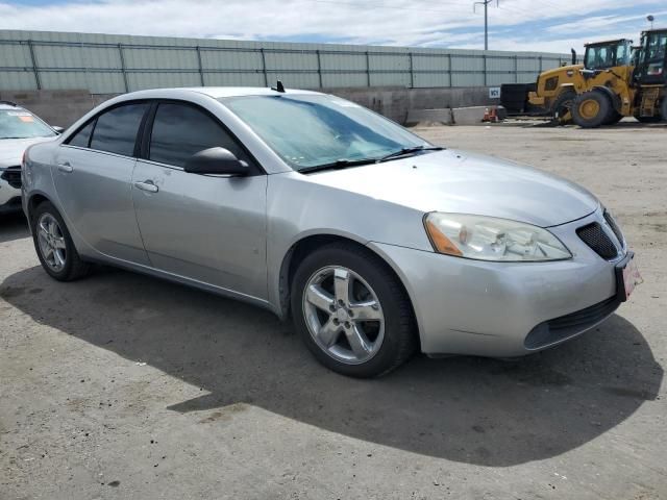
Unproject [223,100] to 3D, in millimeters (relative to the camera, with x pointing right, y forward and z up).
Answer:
(-693, 3645, 943)

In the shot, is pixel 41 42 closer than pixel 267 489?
No

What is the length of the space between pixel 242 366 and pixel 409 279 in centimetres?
119

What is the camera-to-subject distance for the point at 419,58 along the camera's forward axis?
3278 cm

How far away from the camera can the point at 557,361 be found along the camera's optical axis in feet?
10.3

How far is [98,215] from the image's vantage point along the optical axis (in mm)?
4227

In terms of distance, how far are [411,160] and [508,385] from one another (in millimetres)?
1411

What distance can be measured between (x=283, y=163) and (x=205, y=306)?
1.49 metres

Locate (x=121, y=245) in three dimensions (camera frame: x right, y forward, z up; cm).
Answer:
(-152, 414, 3)

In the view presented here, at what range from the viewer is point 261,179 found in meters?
3.23

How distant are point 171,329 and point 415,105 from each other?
28.8 m

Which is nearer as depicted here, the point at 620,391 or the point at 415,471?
the point at 415,471

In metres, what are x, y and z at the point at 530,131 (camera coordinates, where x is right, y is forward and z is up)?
(7.18, 21.00, 4.30)

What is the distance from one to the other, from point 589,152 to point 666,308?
1012 cm

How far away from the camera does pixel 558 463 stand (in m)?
2.32

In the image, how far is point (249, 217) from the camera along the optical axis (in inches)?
128

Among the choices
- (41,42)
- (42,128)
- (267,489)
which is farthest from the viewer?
(41,42)

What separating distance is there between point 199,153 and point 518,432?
216 cm

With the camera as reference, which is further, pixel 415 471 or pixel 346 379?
pixel 346 379

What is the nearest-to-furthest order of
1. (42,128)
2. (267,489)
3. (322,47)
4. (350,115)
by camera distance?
(267,489) → (350,115) → (42,128) → (322,47)

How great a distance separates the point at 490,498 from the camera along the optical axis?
2.14m

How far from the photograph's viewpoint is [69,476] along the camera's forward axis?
2.39 meters

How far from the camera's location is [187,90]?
12.6 feet
